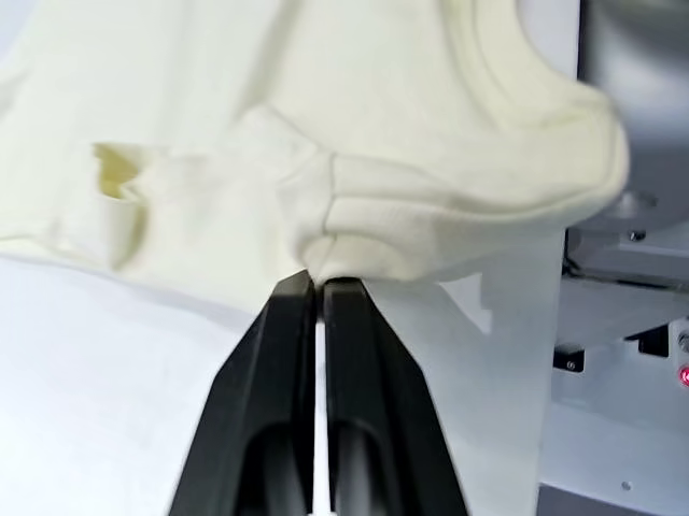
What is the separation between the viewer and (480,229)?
0.287ft

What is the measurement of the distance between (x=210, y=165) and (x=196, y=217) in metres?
0.024

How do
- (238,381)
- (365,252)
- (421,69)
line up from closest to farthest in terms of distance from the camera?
(238,381) → (365,252) → (421,69)

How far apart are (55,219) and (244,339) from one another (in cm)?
16.8

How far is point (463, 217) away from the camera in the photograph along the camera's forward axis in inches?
3.29

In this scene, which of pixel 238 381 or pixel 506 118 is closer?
pixel 238 381

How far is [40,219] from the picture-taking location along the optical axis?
173mm

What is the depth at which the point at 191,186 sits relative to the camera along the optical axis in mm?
141

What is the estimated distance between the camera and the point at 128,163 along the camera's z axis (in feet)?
0.533

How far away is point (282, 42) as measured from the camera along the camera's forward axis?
170 millimetres

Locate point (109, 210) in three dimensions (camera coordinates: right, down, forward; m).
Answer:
(-0.108, -0.028, 0.151)

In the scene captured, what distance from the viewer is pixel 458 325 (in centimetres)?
11.2

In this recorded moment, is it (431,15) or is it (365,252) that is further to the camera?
(431,15)

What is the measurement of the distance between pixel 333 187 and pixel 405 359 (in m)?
0.052

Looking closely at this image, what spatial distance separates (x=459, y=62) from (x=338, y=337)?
125 millimetres

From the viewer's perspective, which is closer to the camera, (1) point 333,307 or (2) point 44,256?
(1) point 333,307

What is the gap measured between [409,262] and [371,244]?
13 mm

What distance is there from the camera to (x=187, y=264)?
0.434 feet

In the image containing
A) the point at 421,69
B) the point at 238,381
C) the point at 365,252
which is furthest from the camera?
the point at 421,69

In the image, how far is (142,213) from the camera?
0.489 ft

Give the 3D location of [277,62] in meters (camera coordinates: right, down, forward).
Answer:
(-0.034, -0.106, 0.166)

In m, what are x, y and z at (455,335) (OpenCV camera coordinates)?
(0.039, 0.022, 0.112)

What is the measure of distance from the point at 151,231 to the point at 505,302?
0.146 meters
